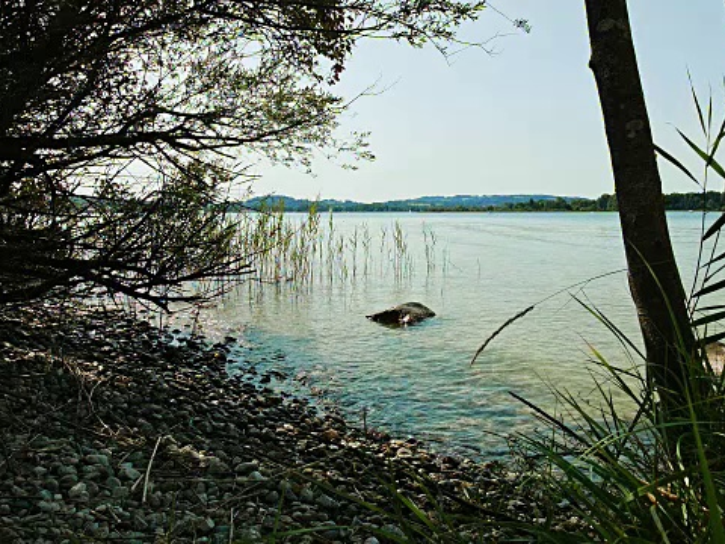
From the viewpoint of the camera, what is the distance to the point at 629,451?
2003mm

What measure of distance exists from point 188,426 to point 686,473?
4137 millimetres

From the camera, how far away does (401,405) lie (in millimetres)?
7030

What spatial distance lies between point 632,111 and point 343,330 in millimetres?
8819

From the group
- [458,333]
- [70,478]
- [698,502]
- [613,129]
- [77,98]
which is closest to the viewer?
[698,502]

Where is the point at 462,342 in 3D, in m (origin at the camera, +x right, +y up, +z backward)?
(1.53, -1.07, -10.32)

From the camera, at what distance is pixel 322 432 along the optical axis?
5806 mm

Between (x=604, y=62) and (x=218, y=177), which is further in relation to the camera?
(x=218, y=177)

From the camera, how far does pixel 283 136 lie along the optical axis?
600 centimetres

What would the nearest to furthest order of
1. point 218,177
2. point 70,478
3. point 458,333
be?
1. point 70,478
2. point 218,177
3. point 458,333

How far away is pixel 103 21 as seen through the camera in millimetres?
4493

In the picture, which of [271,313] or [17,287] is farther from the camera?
[271,313]

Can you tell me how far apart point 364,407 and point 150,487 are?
139 inches

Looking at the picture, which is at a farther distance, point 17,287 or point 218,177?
point 218,177

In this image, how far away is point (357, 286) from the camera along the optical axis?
1659 centimetres

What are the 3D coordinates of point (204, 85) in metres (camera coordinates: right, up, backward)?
(-1.28, 1.51, -5.57)

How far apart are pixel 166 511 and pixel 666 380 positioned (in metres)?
2.42

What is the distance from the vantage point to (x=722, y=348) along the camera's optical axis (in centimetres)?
796

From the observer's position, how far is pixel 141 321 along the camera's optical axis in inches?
377

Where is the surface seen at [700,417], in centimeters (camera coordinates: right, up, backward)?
(109, -47, -216)

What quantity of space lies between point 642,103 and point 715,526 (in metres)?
1.87

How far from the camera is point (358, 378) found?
818cm

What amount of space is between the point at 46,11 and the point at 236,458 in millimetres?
2962
